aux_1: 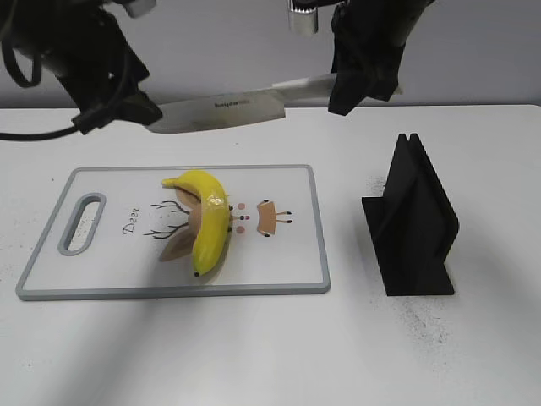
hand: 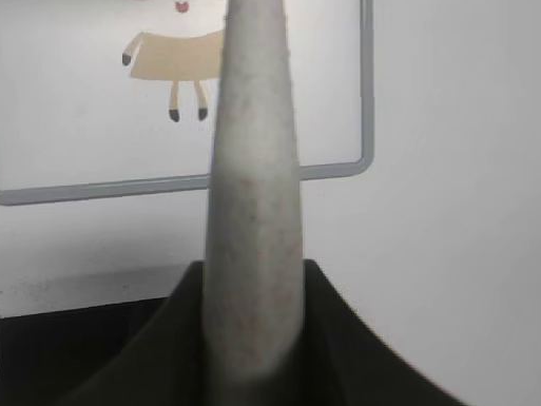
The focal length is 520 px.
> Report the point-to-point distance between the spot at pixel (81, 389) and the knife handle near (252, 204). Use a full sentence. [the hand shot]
Going straight from the spot at pixel (81, 389) to the knife handle near (252, 204) covers 0.036 m.
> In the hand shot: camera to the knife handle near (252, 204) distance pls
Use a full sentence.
The photo places the knife handle near (252, 204) at a depth of 0.084 m.
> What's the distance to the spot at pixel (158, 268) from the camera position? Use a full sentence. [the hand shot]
The camera is separated from the spot at pixel (158, 268) by 0.308 m.
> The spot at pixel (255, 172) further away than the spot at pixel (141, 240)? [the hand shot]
No
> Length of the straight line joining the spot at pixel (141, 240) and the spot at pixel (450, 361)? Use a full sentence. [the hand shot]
The Euclidean distance from the spot at pixel (141, 240) to the spot at pixel (450, 361) measures 0.219 m.
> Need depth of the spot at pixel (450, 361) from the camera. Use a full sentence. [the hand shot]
The depth of the spot at pixel (450, 361) is 0.354 m.
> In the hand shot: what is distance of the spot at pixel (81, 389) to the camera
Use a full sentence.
The range from the camera to the spot at pixel (81, 389) is 0.072 m.
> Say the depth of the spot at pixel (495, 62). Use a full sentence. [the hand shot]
The spot at pixel (495, 62) is at a depth of 0.321 m.
